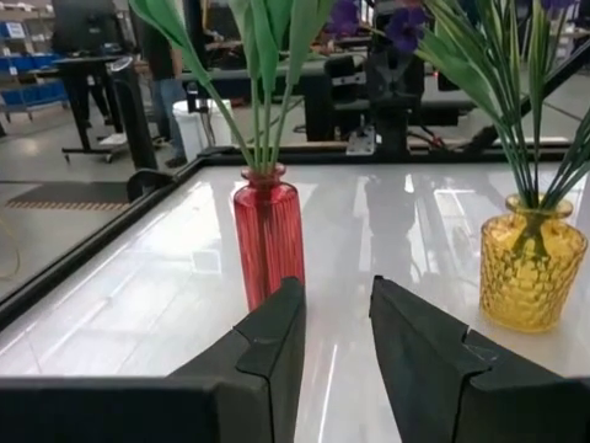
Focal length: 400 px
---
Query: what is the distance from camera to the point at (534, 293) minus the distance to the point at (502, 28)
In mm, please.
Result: Just about 47 millimeters.
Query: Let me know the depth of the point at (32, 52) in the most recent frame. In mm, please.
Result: Somewhere near 4716 millimeters.
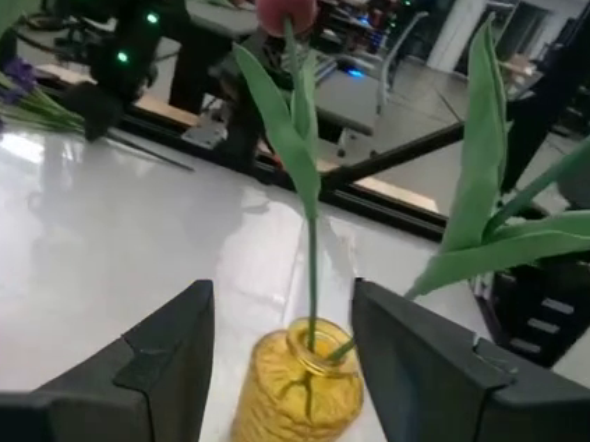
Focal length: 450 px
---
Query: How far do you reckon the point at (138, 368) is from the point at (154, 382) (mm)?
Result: Somewhere around 5 millimeters.
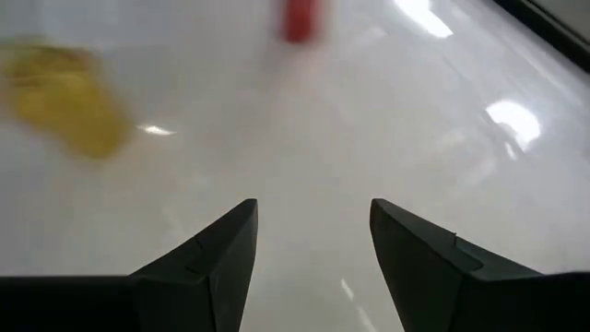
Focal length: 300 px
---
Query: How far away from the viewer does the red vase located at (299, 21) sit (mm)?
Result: Maybe 321 millimeters.
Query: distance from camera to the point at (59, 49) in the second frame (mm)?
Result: 520 millimeters.
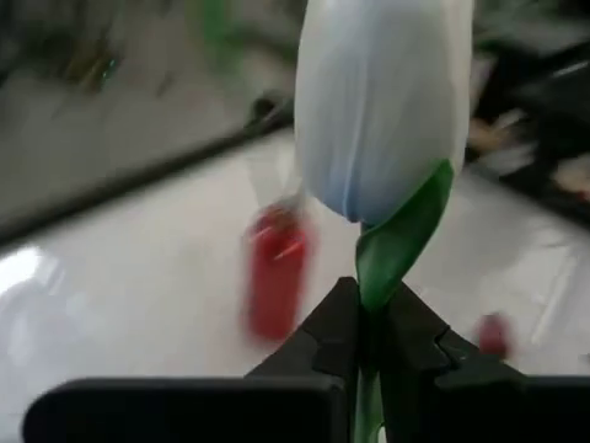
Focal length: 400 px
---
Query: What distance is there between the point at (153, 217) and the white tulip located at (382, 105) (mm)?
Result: Close to 442 millimeters.
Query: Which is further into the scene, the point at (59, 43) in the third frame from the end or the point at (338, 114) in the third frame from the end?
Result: the point at (338, 114) in the third frame from the end
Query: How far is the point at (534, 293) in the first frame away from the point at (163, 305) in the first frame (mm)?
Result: Around 333 millimeters.
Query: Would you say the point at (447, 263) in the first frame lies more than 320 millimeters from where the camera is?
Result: Yes
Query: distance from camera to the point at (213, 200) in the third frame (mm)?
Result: 276 millimeters from the camera.
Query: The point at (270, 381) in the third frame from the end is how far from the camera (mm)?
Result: It's 268 millimeters away.
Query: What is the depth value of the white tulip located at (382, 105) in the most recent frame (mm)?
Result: 86 millimeters or so.
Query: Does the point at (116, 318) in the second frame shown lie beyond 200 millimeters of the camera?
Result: Yes
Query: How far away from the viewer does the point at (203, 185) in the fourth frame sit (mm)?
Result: 544 millimeters or so.
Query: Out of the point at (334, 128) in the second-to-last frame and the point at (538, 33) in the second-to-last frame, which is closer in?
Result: Closer: the point at (334, 128) in the second-to-last frame
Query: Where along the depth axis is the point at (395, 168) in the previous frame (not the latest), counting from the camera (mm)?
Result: 290 millimeters from the camera.
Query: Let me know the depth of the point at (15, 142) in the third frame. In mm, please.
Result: Close to 299 millimeters.
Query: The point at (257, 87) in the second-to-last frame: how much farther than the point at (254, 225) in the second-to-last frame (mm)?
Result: 233 millimeters, approximately.
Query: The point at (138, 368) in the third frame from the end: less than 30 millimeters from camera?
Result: No
